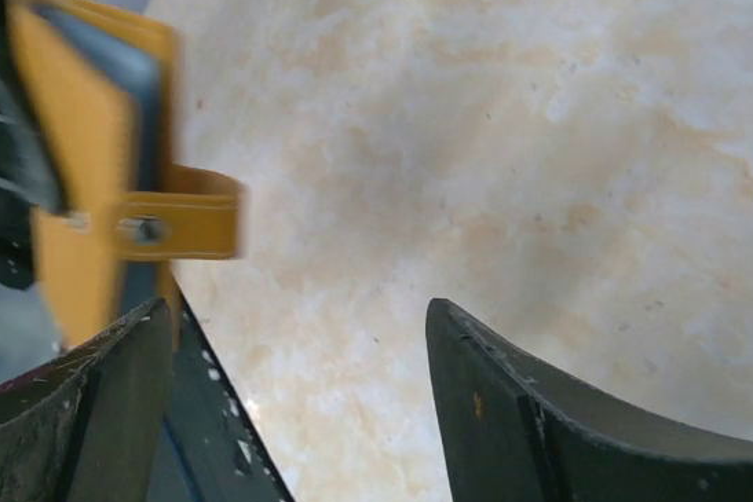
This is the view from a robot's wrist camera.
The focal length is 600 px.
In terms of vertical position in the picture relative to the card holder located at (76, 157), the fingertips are further down.
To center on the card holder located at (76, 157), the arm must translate left.
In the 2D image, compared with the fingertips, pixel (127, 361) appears lower.
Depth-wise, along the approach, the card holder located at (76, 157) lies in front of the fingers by 4.2cm.
